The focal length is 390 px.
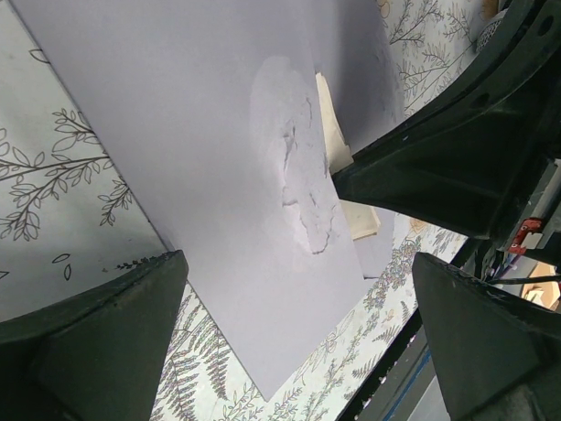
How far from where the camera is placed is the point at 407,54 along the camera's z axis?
0.749ft

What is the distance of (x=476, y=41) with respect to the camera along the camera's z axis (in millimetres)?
289

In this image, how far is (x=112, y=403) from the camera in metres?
0.096

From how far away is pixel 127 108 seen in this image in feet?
0.409

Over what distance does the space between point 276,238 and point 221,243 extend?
3.3 centimetres

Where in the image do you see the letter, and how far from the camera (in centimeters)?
[335, 138], 19.2 centimeters

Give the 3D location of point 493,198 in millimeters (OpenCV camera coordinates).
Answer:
(97, -6, 172)

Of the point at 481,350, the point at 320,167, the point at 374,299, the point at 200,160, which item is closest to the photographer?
the point at 481,350

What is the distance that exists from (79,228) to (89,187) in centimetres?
1.3

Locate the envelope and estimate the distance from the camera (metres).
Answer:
(213, 124), 0.148 metres

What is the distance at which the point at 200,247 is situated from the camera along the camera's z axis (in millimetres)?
161

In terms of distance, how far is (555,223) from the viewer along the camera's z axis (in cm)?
16.3

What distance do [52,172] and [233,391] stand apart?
14.1 cm

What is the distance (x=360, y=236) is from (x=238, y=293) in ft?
0.271

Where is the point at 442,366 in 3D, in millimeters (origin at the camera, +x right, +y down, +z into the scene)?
(48, 46, 114)

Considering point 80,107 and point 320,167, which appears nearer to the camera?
point 80,107

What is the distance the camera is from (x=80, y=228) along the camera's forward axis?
0.125 meters

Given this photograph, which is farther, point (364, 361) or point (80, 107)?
point (364, 361)

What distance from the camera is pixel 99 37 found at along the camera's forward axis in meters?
0.114
